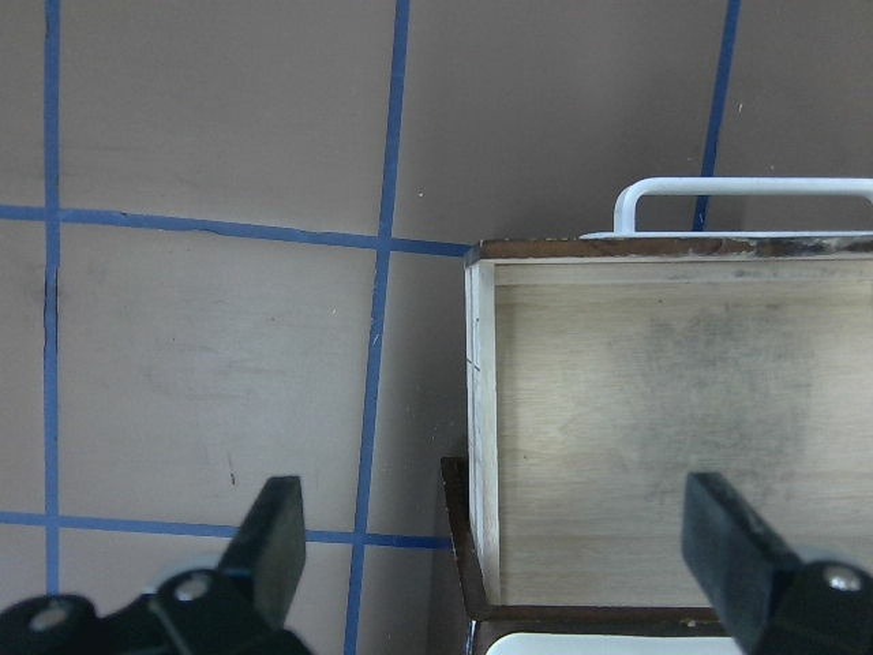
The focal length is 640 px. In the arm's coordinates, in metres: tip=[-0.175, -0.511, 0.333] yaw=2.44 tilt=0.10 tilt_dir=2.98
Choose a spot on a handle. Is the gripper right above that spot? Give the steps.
Handle: at (656, 184)
Spot straight below the gripper: (434, 310)
Gap right in the picture ≈ 0.114 m
Gap up in the picture ≈ 0.083 m
Picture right, in the arm's axes = (cos(yaw), sin(yaw)) = (cos(2.44), sin(2.44)) = (-0.764, 0.645)
Picture up, in the arm's axes = (-sin(yaw), cos(yaw)) = (-0.645, -0.764)
Move = gap right × picture right + gap up × picture up = 0.114 × (-0.764, 0.645) + 0.083 × (-0.645, -0.764) = (-0.141, 0.010) m
Goal = tip + move = (-0.175, -0.511) + (-0.141, 0.010) = (-0.316, -0.501) m
Length of the move = √((-0.141)² + 0.010²) = 0.141 m
Lined up (within 0.02 m)? 0.141 ≥ 0.02, so no
